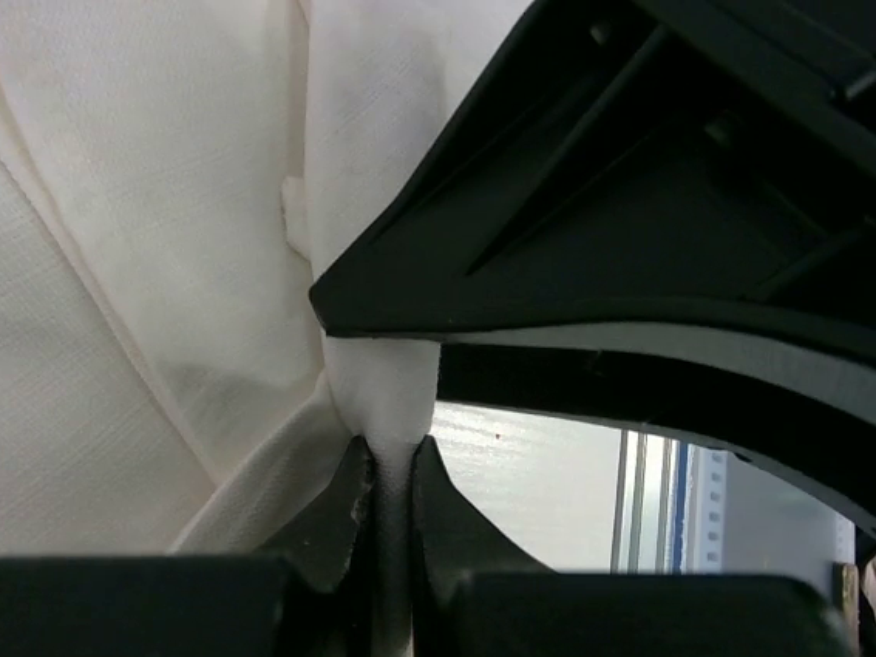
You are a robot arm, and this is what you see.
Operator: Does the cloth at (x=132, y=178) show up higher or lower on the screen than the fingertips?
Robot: Higher
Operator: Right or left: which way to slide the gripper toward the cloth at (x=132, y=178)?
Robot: Left
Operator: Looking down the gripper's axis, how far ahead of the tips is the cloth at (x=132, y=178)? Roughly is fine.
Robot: 0.02 m
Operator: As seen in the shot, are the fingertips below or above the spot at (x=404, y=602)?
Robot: Above
